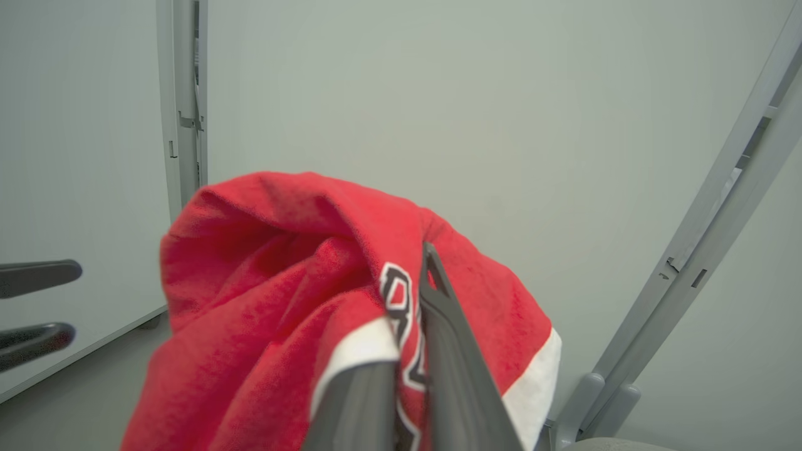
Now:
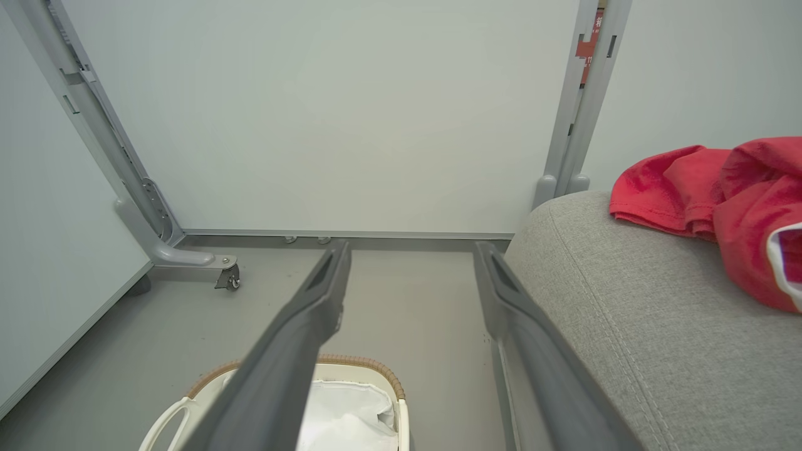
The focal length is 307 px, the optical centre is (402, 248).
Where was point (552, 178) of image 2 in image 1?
[601, 379]
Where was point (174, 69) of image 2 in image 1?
[276, 152]
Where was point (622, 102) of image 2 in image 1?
[696, 332]
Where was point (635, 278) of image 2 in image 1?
out of view
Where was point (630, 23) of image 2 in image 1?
[723, 265]
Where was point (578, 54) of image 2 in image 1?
[661, 274]
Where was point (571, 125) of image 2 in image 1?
[636, 334]
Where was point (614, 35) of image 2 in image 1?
[704, 269]
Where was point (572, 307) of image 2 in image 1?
out of view
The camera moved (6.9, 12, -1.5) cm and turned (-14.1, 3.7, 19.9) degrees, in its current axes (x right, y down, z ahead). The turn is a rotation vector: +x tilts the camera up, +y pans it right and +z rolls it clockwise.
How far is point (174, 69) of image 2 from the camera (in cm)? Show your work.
Match in image 1: (276, 152)
Lens distortion: too large to triangulate
Depth ≈ 61.9 cm
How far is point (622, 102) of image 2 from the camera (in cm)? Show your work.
Match in image 1: (696, 332)
Lens distortion: too large to triangulate
Depth ≈ 58.4 cm
